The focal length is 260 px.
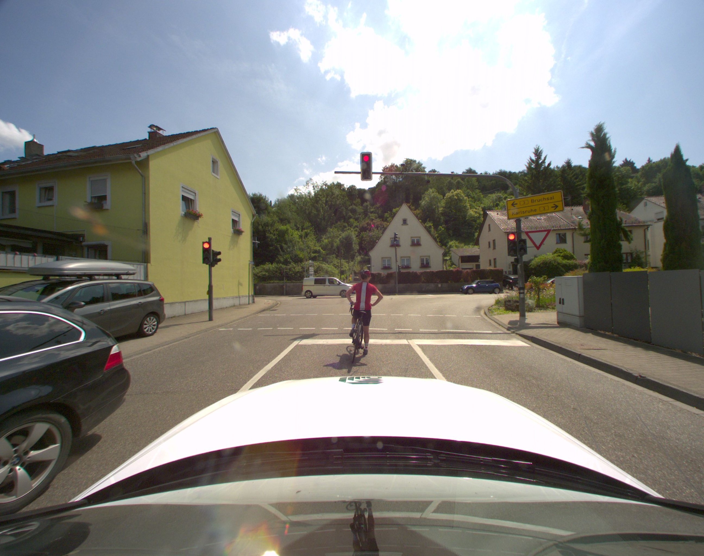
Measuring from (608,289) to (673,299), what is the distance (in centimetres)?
141

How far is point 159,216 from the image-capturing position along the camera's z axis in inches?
417

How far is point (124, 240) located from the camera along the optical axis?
10.3 m

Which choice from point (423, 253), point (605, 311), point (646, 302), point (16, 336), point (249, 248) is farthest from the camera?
point (423, 253)

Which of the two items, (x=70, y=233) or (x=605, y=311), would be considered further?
(x=70, y=233)

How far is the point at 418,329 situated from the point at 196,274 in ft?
35.3

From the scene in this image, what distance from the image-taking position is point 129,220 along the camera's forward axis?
1031 centimetres

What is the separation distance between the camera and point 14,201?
473 inches

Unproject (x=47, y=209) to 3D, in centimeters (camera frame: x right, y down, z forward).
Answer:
(-1309, -279, 1113)

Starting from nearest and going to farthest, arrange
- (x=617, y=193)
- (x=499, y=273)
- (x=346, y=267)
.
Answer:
(x=617, y=193)
(x=499, y=273)
(x=346, y=267)

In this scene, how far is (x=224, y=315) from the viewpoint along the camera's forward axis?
12.1 m

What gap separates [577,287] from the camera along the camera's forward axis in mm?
7116

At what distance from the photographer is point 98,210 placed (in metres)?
10.5

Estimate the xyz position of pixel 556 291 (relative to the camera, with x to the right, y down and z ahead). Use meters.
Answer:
(6.16, 0.46, 8.14)

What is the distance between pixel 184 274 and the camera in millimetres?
11784

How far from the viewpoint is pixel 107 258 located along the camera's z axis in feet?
34.0

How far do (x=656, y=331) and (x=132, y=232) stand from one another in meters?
15.6

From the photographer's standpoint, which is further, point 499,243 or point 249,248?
point 499,243

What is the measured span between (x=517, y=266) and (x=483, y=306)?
2531 cm

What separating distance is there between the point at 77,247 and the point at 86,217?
130 centimetres

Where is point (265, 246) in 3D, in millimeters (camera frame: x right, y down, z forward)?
(-14639, -4761, 41995)

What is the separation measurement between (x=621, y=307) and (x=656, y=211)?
155 feet

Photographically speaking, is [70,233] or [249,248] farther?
[249,248]
